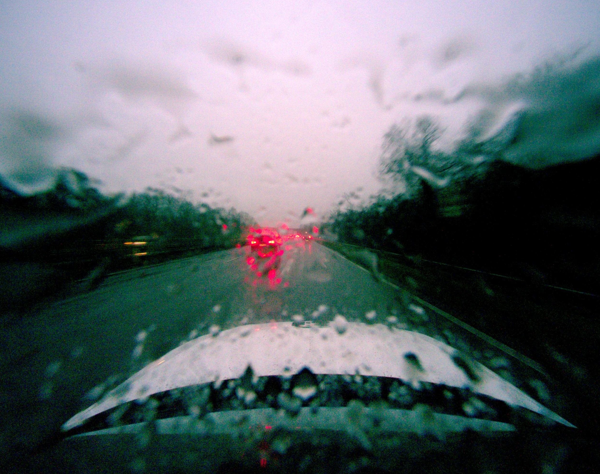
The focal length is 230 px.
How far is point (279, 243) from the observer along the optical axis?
15729 millimetres

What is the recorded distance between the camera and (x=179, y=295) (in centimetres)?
612

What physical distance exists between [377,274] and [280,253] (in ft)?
27.4

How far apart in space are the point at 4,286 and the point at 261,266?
10323 mm

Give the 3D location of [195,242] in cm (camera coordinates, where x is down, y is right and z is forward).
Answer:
(52, -972, 2207)

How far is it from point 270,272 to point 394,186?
10.5 m

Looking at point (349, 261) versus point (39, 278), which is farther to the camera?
point (349, 261)

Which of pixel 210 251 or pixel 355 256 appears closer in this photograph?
pixel 355 256

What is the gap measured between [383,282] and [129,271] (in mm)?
10744

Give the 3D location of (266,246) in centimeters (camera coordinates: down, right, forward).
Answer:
(63, -222, 1549)

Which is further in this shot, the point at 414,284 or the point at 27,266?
the point at 27,266

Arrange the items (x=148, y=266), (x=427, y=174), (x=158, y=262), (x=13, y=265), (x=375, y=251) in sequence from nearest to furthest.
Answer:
(x=427, y=174) < (x=13, y=265) < (x=148, y=266) < (x=158, y=262) < (x=375, y=251)

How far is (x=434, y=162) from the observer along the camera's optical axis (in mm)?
6281

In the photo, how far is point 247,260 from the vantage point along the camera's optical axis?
15.4m

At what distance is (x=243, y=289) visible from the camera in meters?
6.88

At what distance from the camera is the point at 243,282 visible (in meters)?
7.41

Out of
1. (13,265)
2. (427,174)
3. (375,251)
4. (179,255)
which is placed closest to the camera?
(427,174)

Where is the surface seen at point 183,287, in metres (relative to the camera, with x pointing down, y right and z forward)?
(1.51, -3.50, 7.12)

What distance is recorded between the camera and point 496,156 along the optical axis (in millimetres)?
5744

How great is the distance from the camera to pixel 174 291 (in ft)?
21.7

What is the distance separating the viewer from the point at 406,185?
260 inches

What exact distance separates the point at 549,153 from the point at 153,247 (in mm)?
20287

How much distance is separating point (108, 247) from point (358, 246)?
111 feet
